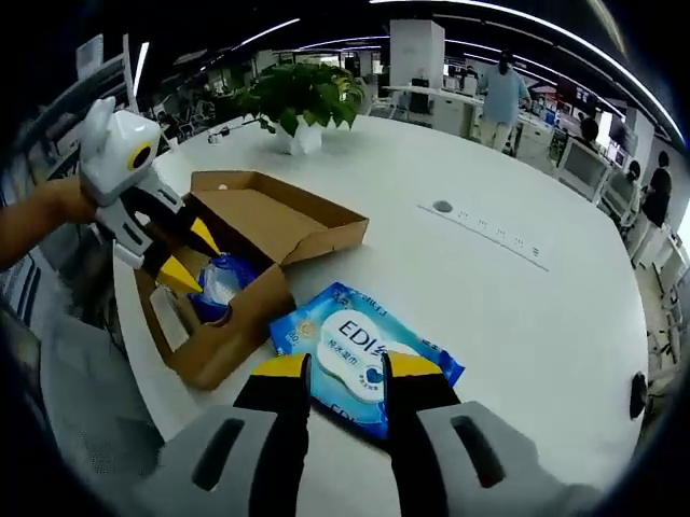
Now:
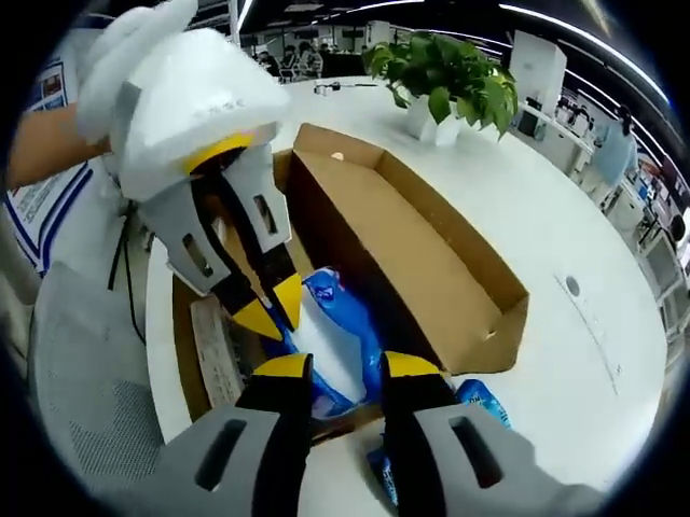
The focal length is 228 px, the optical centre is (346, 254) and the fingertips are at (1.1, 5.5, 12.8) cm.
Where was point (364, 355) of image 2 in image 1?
[245, 284]
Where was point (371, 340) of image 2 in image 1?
[248, 275]
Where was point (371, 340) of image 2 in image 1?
[248, 275]
